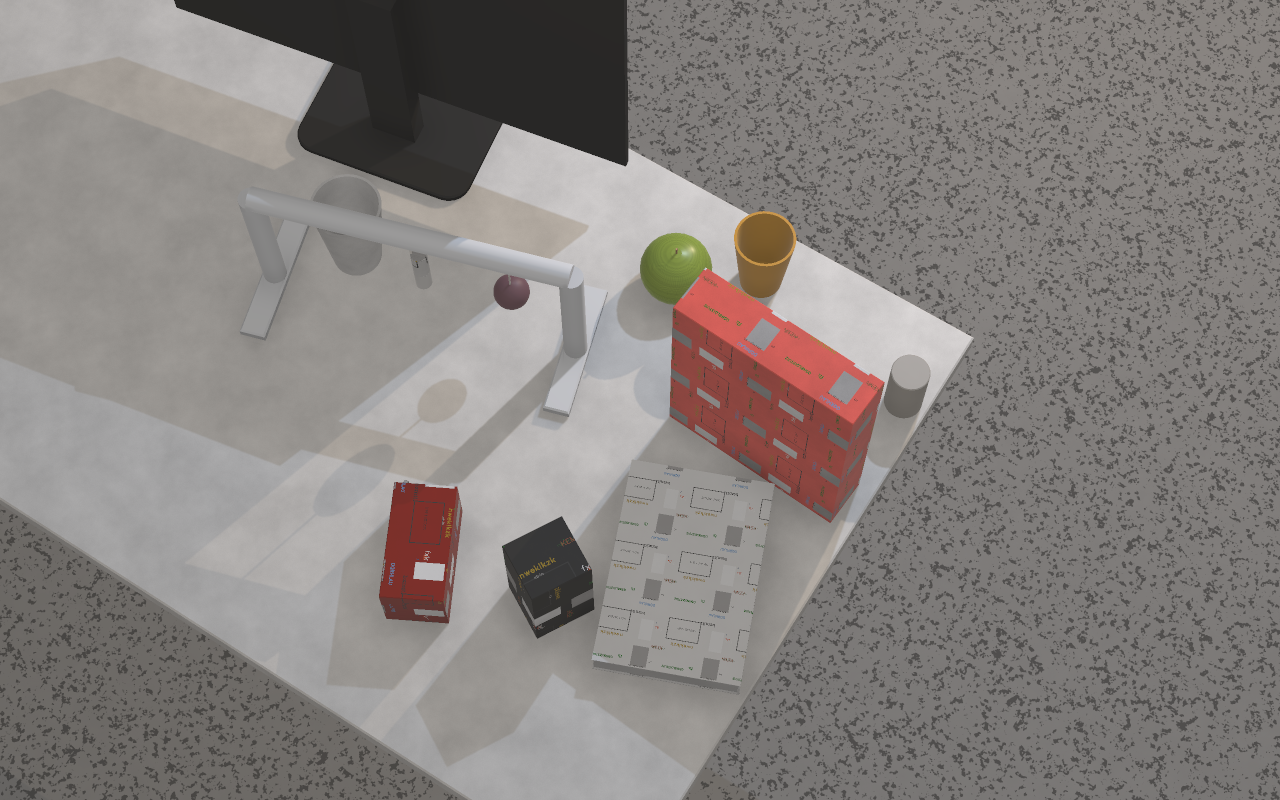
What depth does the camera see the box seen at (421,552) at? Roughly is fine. 7 feet
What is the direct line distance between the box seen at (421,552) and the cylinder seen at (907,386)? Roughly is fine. 2 feet
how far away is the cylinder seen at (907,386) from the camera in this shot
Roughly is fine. 8 feet
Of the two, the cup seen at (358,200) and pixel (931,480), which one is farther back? pixel (931,480)
